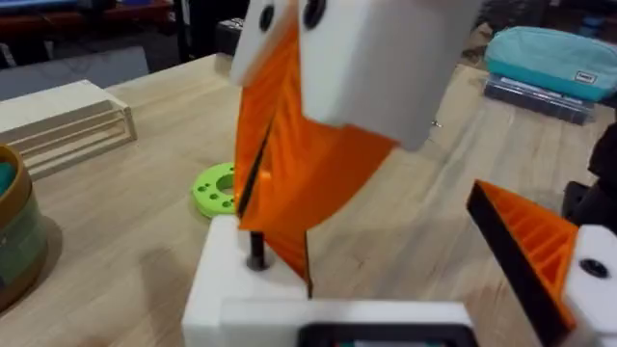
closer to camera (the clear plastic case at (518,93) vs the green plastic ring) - the green plastic ring
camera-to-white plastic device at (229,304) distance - 95 mm
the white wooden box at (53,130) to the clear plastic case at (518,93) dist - 778 mm
